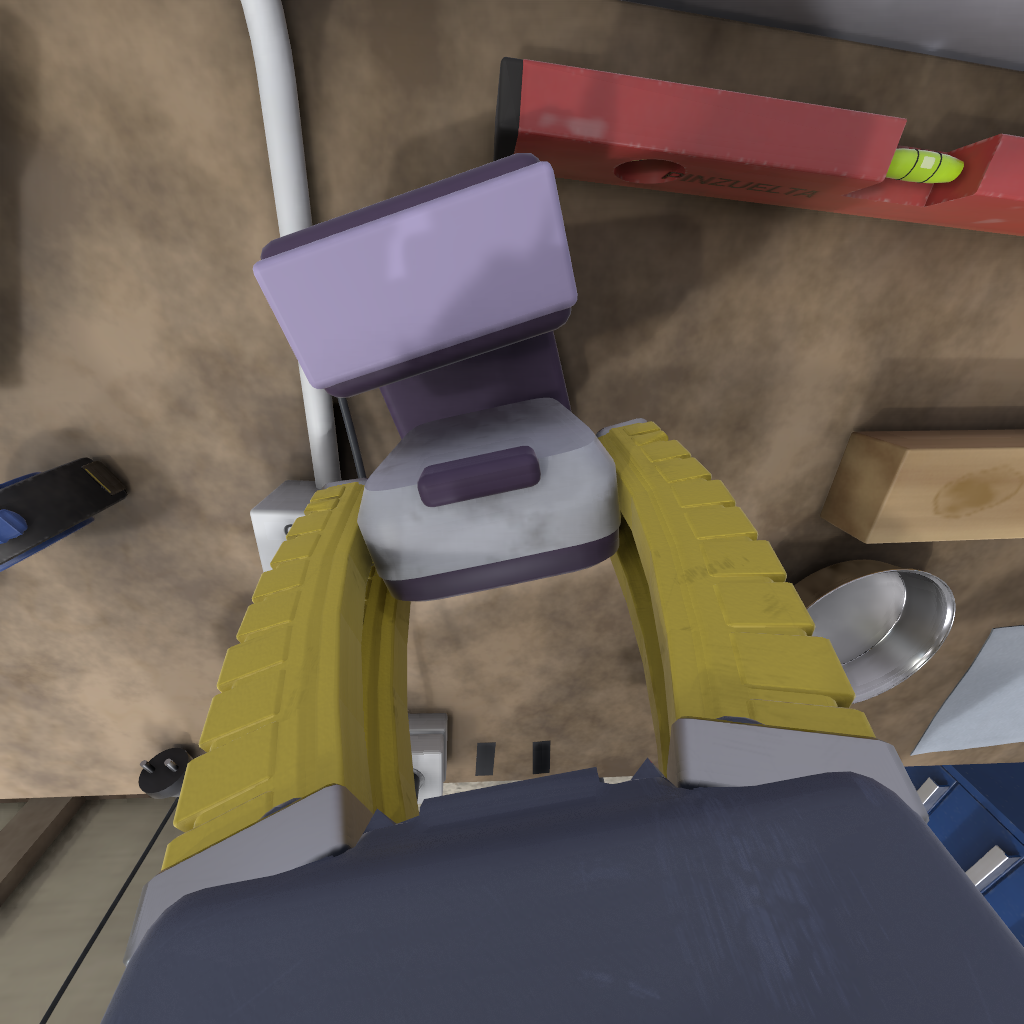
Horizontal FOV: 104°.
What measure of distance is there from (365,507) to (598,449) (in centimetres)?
6.6

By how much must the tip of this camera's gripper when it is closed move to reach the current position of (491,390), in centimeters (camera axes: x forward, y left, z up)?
(8.3, 0.6, 6.9)

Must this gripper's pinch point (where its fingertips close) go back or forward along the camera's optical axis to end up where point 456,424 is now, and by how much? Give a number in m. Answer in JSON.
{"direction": "forward", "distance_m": 0.031}

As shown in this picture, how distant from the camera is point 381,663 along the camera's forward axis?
111 millimetres

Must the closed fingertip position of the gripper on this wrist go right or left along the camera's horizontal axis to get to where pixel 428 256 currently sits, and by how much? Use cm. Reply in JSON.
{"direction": "left", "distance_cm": 1.9}

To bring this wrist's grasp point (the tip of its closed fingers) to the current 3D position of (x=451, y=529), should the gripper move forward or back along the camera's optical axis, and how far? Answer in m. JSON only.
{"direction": "back", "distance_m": 0.040}

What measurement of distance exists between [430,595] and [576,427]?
69mm

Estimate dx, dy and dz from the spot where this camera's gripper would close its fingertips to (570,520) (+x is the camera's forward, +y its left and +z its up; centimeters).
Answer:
(-3.9, -2.2, -0.3)

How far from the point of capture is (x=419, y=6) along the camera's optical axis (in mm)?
182

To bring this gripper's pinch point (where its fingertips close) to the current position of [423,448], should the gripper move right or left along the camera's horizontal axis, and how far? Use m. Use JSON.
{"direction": "left", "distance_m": 0.026}

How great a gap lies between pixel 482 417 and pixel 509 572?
0.09m

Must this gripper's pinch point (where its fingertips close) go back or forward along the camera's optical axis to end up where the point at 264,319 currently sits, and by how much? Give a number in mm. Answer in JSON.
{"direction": "forward", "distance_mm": 84}

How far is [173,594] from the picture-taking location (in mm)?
306

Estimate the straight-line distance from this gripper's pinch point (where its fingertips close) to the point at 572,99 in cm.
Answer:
16.9

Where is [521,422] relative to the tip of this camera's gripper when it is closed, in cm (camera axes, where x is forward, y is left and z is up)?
(0.6, -0.9, 3.3)

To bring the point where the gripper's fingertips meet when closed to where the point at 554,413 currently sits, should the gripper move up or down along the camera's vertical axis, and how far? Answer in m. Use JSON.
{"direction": "up", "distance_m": 0.037}

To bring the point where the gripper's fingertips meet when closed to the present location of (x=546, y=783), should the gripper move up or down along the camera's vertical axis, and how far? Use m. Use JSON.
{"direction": "down", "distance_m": 0.037}

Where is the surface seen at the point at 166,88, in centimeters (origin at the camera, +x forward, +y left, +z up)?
(18.7, 16.2, 19.8)

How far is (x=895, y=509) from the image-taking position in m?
0.27

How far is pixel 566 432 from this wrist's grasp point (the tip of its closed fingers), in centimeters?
4.0
